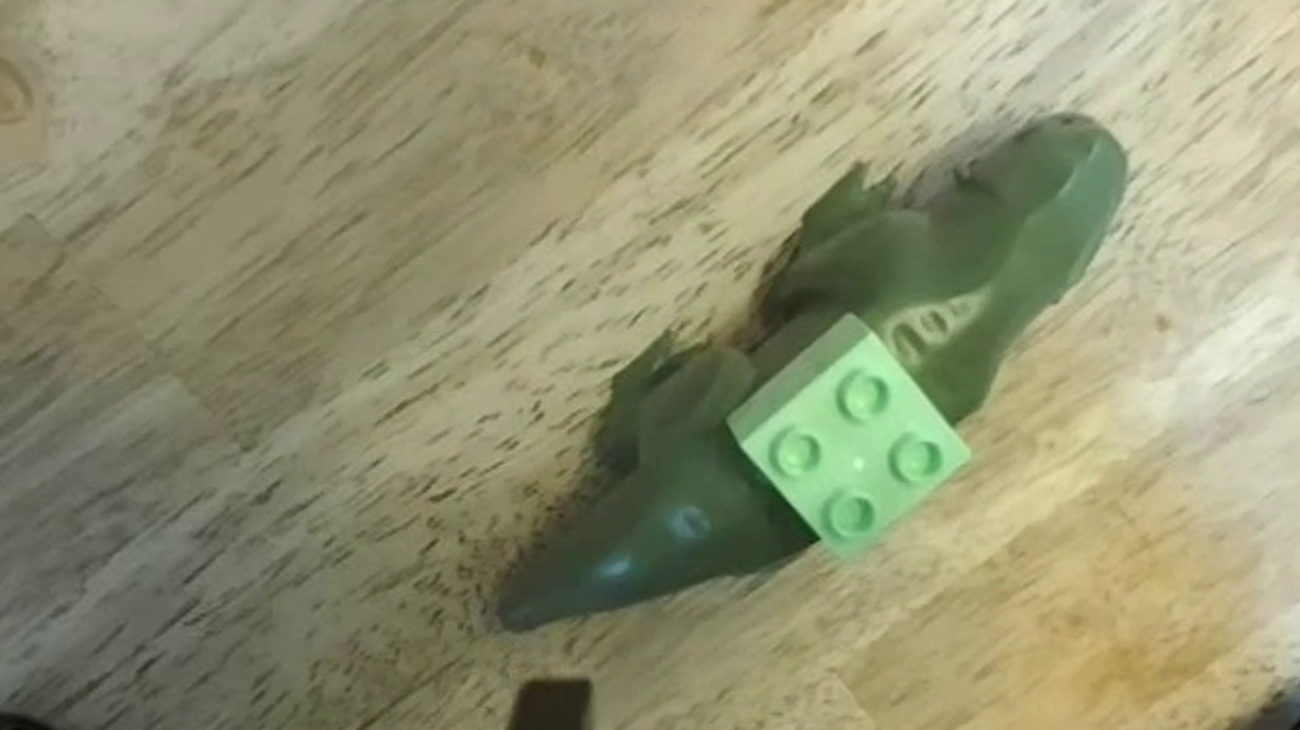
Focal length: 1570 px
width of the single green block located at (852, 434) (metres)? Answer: Around 0.032 metres
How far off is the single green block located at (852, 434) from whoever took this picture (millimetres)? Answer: Around 288 millimetres
